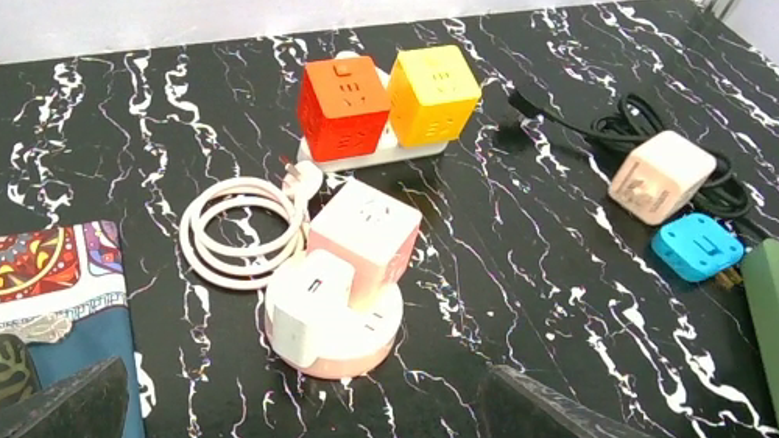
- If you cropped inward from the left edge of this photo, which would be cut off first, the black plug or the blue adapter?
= the black plug
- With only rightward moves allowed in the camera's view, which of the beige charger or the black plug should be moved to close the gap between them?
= the black plug
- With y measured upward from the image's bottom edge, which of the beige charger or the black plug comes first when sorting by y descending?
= the black plug
